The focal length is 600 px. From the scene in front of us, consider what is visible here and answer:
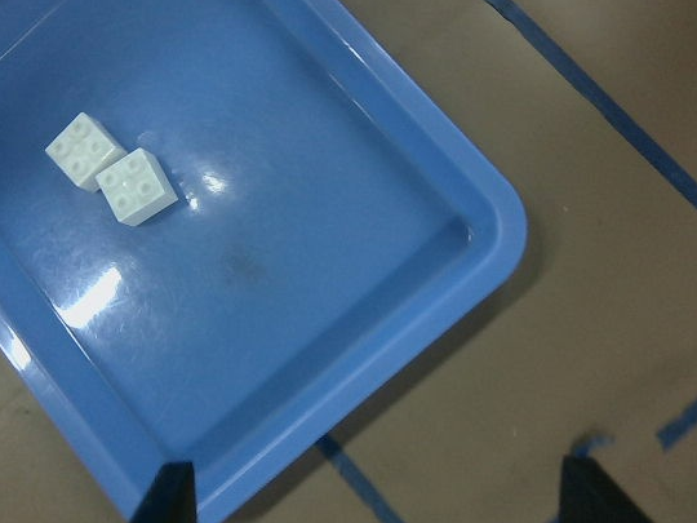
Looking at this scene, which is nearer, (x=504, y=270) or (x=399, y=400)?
(x=504, y=270)

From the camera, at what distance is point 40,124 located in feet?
1.209

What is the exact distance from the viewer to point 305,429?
0.997 ft

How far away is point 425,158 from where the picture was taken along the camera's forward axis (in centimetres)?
32.8

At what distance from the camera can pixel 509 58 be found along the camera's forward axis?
338 mm

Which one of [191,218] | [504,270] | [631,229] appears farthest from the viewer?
[191,218]

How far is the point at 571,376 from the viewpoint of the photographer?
32.1 centimetres

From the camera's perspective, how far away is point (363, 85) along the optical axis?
12.99 inches

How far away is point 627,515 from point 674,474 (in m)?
0.233

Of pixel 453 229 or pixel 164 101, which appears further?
pixel 164 101

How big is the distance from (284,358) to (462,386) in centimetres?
9.9

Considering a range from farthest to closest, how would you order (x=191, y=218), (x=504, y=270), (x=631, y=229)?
(x=191, y=218), (x=631, y=229), (x=504, y=270)

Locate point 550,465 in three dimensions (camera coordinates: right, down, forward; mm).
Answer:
(106, 107, 320)

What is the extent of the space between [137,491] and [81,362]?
0.277 ft

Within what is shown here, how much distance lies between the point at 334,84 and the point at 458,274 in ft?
0.430

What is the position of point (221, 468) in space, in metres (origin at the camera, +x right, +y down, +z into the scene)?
(-0.070, 0.114, 0.331)

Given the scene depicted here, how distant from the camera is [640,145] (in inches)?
12.85

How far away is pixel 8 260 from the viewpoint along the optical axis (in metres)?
0.362

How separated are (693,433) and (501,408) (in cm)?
9.7

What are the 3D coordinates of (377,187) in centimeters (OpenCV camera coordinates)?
(1.6, -4.2, 34.1)

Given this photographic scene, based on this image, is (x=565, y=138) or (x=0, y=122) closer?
(x=565, y=138)

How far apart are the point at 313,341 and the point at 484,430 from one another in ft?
0.342

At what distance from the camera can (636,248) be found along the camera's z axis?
0.322 metres
